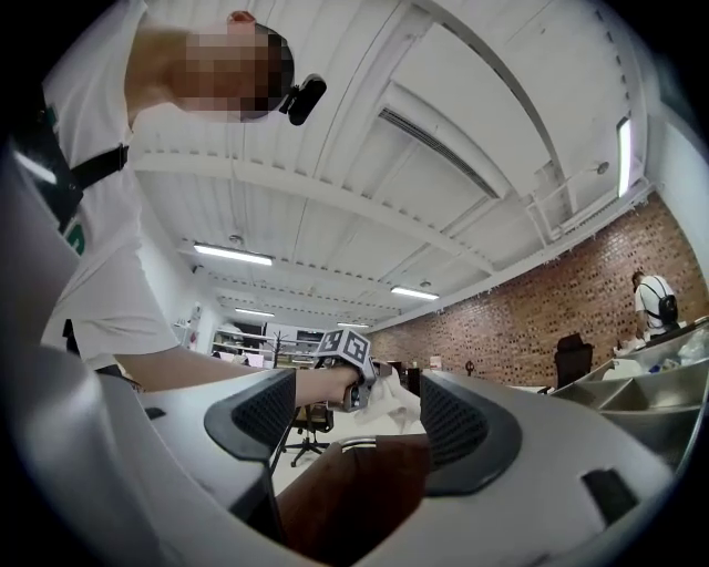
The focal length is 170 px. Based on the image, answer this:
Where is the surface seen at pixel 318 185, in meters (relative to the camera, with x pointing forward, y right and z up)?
(1.549, -0.385, 0.989)

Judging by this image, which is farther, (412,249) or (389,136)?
(412,249)

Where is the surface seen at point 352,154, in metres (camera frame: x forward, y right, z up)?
(1.317, -0.031, 1.173)

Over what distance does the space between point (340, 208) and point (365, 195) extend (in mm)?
342

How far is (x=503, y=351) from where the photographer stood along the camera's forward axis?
2319mm

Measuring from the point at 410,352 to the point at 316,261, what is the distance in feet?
12.306

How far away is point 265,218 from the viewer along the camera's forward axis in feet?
6.587

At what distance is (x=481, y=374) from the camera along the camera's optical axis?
2.567m

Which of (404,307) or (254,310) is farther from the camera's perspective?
(404,307)

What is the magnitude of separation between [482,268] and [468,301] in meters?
1.008

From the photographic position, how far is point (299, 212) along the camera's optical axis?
1.942m

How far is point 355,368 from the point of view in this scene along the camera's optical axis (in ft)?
1.005

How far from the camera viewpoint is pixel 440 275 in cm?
322.8

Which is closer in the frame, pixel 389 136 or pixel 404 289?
pixel 389 136

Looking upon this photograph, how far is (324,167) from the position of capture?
4.730 feet

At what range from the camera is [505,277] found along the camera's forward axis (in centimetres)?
259.8

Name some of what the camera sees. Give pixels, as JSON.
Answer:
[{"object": "white cloth", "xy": [391, 400]}]

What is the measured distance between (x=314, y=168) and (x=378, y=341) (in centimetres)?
601.1
